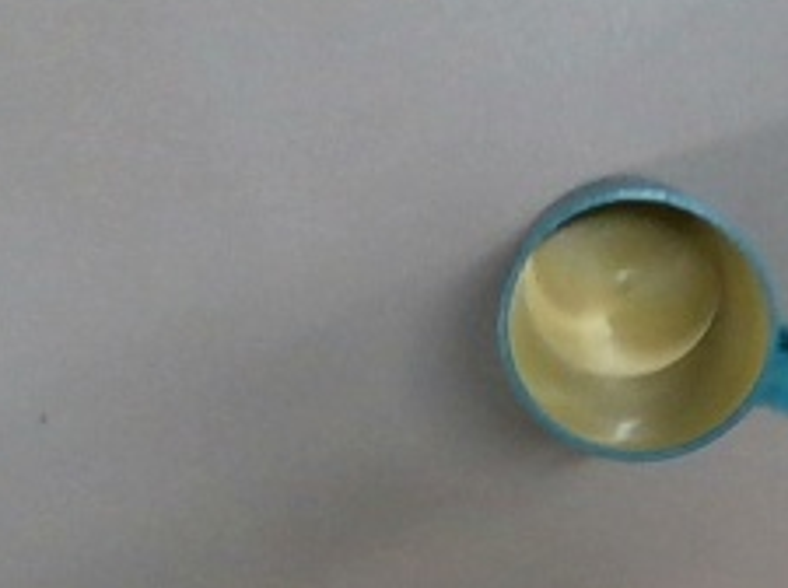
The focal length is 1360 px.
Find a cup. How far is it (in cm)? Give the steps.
Position in the image: (642, 334)
Edge pixels: (530, 408), (759, 260)
Size in pixels = √((759 − 530)² + (408 − 260)²) = 273 px
Actual size ≈ 9.5 cm
Distance from the camera = focal length × actual size ÷ size in pixels = 1360 × 9.5 ÷ 273 = 47.3 cm
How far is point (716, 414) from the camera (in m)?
0.471
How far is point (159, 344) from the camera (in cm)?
51.2
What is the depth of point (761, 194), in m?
0.493
